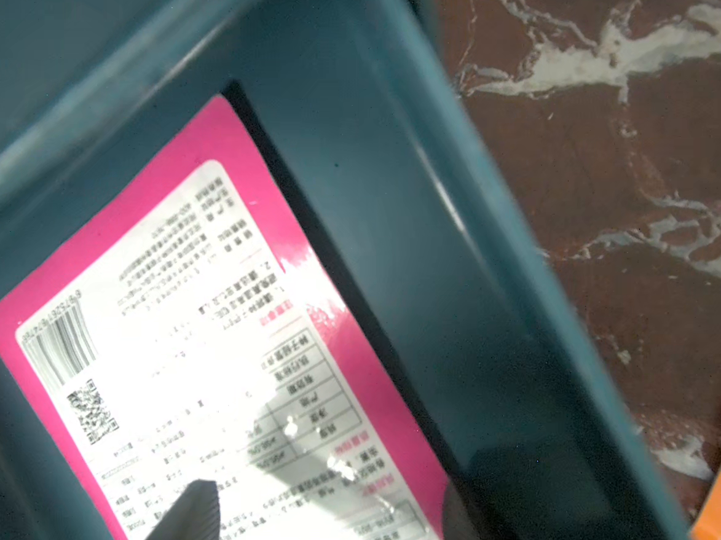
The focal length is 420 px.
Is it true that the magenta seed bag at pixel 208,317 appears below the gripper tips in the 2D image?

No.

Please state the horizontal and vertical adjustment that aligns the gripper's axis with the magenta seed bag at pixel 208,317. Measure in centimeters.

Left by 3.3 centimeters, up by 2.7 centimeters.

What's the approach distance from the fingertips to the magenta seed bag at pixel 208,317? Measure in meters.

Around 0.029 meters.

